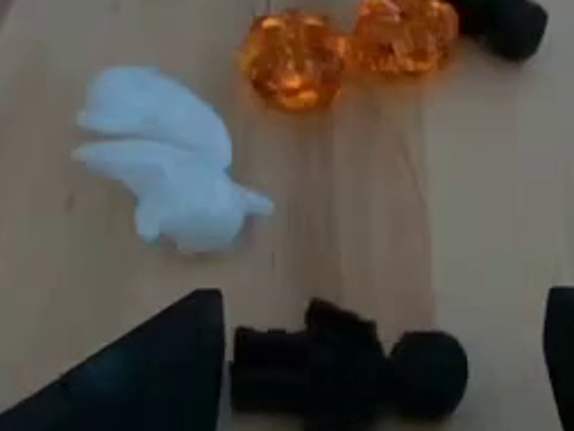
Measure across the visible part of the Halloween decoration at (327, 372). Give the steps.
Real size ≈ 3.5 cm
Endpoints: (232, 396), (455, 340)
Apparent size = √((455 − 232)² + (396 − 340)²) = 230 px
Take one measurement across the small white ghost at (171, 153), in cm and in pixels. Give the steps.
Real size ≈ 2.1 cm
Endpoints: (130, 189), (217, 115)
Apparent size = √((217 − 130)² + (189 − 115)²) = 114 px
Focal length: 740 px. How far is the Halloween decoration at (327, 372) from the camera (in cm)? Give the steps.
Depth = focal length × real size ÷ apparent size = 740 × 3.5 ÷ 230 = 11.3 cm
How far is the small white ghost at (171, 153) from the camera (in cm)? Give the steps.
Depth = focal length × real size ÷ apparent size = 740 × 2.1 ÷ 114 = 13.6 cm
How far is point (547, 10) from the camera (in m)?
0.175
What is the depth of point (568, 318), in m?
0.096
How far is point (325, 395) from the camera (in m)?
0.108
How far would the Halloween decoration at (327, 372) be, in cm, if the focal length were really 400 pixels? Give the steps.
Depth = focal length × real size ÷ apparent size = 400 × 3.5 ÷ 230 = 6.1 cm
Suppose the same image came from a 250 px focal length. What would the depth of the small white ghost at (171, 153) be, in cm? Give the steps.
Depth = focal length × real size ÷ apparent size = 250 × 2.1 ÷ 114 = 4.6 cm
